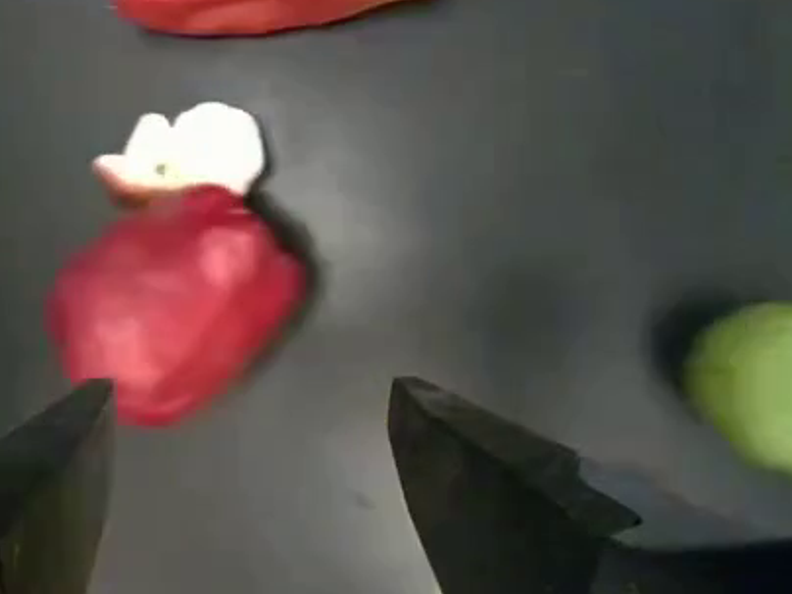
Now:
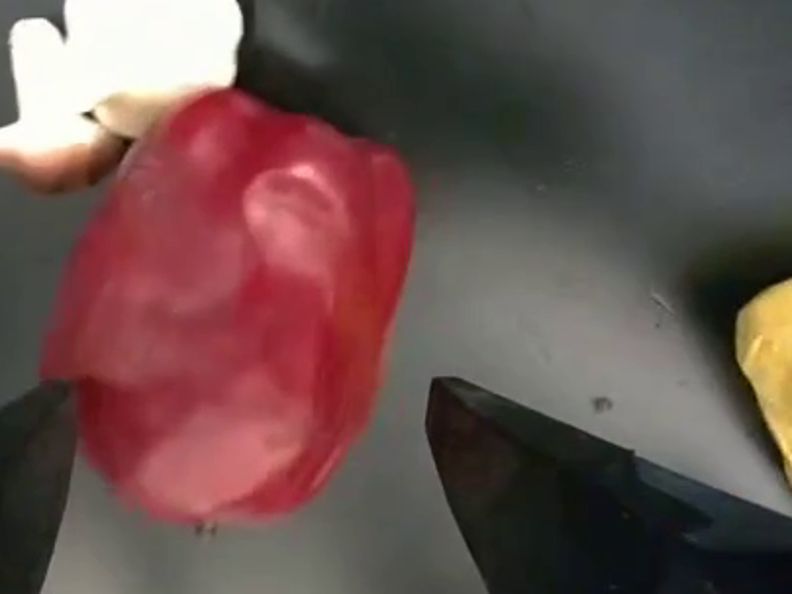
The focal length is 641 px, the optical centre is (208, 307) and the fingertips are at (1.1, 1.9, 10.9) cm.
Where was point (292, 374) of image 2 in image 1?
[182, 333]
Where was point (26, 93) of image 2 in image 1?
[134, 145]
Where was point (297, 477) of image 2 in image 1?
[157, 392]
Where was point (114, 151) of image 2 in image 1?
[159, 194]
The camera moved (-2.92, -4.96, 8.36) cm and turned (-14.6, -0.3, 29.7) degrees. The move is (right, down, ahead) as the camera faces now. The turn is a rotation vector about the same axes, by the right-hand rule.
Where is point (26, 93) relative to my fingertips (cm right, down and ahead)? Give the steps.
Match in image 1: (134, 145)
Lens distortion: small
Without the rotation = (134, 145) rotated by (14.6, 0.3, -29.7) degrees = (9, 29)
Parallax in y = 29 - 93 = -64 px
Pixels from centre = 29 - 307 = -278 px
Depth = (focal length * move down - pixels from centre * move ahead) / parallax = (641 * (-4.96) - (-278) * 8.36) / (-64) = (-3179.36 - (-2324.08)) / (-64) = -855.28 / (-64) = 13.4 cm
Right of the camera = (x - centre x) * depth / focal length = (26 - 208) * 13.4 / 641 = -3.8 cm
Down from the camera = (y - centre y) * depth / focal length = (93 - 307) * 13.4 / 641 = -4.5 cm
From the fingertips = (right, down, depth) - fingertips = (-3.8, -4.5, 13.4) - (1.1, 1.9, 10.9) = (-4.9, -6.4, 2.5) cm
Is that point where the fingertips would close? no
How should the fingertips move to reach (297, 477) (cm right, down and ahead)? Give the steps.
Match in image 1: (157, 392)
Lens distortion: small
Without the rotation = (157, 392) rotated by (14.6, 0.3, -29.7) degrees = (168, 248)
Parallax in y = 248 - 477 = -229 px
Pixels from centre = 248 - 307 = -59 px
Depth = (focal length * move down - pixels from centre * move ahead) / parallax = (641 * (-4.96) - (-59) * 8.36) / (-229) = (-3179.36 - (-493.24)) / (-229) = -2686.12 / (-229) = 11.7 cm
Right of the camera = (x - centre x) * depth / focal length = (297 - 208) * 11.7 / 641 = 1.6 cm
Down from the camera = (y - centre y) * depth / focal length = (477 - 307) * 11.7 / 641 = 3.1 cm
From the fingertips = (right, down, depth) - fingertips = (1.6, 3.1, 11.7) - (1.1, 1.9, 10.9) = (0.5, 1.2, 0.8) cm
Is that point where the fingertips would close? maybe
